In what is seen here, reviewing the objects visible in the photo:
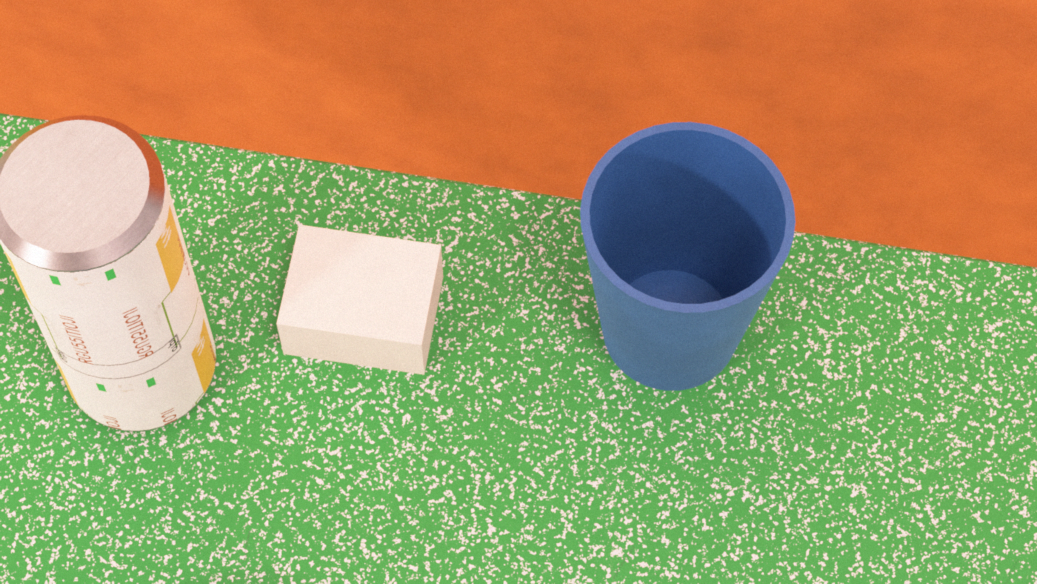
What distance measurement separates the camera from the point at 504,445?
0.764m

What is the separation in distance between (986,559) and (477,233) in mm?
213

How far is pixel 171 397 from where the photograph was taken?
0.747 meters

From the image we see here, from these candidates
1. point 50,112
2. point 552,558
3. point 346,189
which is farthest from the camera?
point 50,112

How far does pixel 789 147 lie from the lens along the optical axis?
1.155 meters

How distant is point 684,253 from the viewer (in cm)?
77.9

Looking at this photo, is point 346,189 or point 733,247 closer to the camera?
point 733,247

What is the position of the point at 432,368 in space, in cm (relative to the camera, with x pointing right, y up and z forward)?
(-3.0, -2.7, 77.7)

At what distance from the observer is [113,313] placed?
0.678 metres

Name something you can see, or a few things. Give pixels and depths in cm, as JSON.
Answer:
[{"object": "block", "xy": [361, 299], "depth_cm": 76.0}]

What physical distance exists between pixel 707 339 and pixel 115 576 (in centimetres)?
21.5

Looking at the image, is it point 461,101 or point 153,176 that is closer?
point 153,176

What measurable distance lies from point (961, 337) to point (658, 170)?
0.133m

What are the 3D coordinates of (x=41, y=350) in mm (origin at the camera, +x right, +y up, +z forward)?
(-169, -21, 780)

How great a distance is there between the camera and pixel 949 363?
0.778 meters

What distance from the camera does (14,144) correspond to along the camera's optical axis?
0.665m

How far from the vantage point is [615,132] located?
1.172 m

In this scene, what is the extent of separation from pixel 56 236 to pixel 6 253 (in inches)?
0.90
